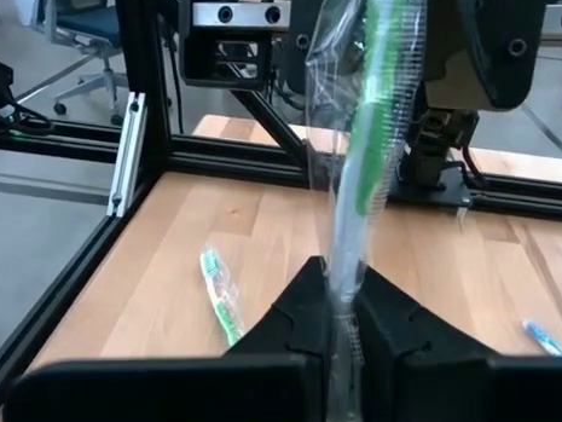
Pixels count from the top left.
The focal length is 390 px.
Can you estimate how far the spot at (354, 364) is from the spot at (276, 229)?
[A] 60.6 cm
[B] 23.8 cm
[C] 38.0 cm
[C] 38.0 cm
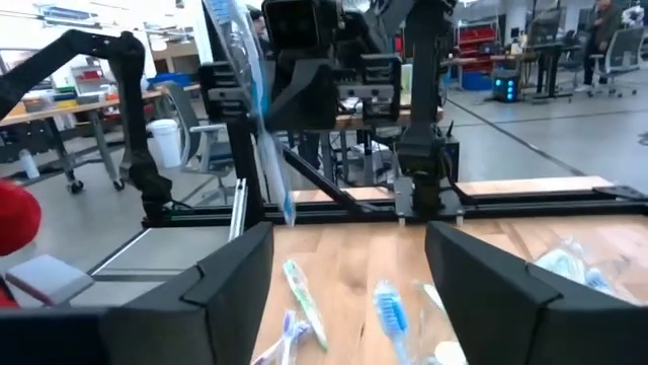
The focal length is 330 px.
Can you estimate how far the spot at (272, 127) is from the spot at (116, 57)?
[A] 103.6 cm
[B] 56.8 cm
[B] 56.8 cm
